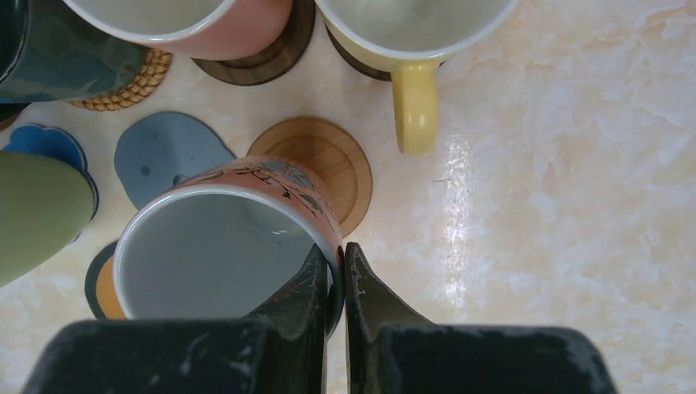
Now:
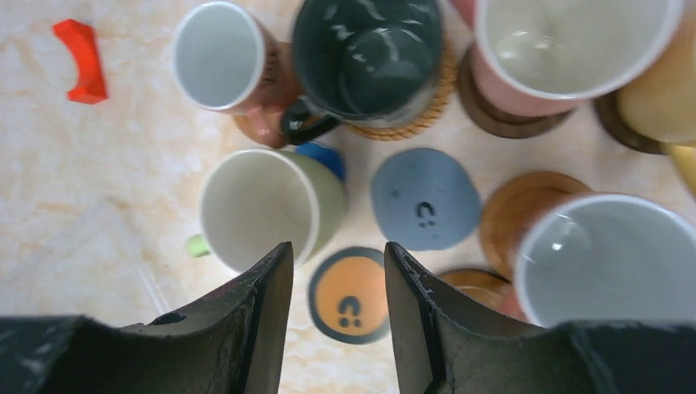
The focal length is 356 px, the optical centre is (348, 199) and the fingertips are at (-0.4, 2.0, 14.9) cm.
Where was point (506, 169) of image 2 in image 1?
[258, 122]
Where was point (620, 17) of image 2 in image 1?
out of view
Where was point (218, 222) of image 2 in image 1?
out of view
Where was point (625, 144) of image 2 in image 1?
[367, 74]
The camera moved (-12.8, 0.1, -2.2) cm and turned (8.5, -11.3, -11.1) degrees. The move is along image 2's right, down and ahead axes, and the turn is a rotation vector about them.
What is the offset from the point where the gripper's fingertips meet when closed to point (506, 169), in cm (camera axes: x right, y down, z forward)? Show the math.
In image 1: (258, 122)
Lens distortion: small
Without the rotation = (258, 122) rotated by (-8.5, 11.3, 11.1) degrees = (342, 169)
Disparity in x = 342 - 506 = -164 px
Pixels from centre = 342 - 348 = -6 px
Depth = (focal length * move right - pixels from centre * move ahead) / disparity = (356 * (-12.8) - (-6) * (-2.2)) / (-164) = (-4556.8 - 13.2) / (-164) = -4570 / (-164) = 27.9 cm
Right of the camera = (x - centre x) * depth / focal length = (506 - 348) * 27.9 / 356 = 12.4 cm
Down from the camera = (y - centre y) * depth / focal length = (169 - 199) * 27.9 / 356 = -2.4 cm
From the fingertips = (right, down, depth) - fingertips = (12.4, -2.4, 27.9) - (-0.4, 2.0, 14.9) = (12.8, -4.4, 13.0) cm
Would the fingertips close on that exact spot? no
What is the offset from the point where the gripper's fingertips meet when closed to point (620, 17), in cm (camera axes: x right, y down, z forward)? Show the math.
In image 1: out of view, so can't triangulate
Estimated depth: about 17.6 cm
Right of the camera: about 13.7 cm
Down from the camera: about -9.1 cm
From the fingertips = (right, down, depth) - fingertips = (13.7, -9.1, 17.6) - (-0.4, 2.0, 14.9) = (14.1, -11.1, 2.7) cm
Would the fingertips close on that exact spot? no
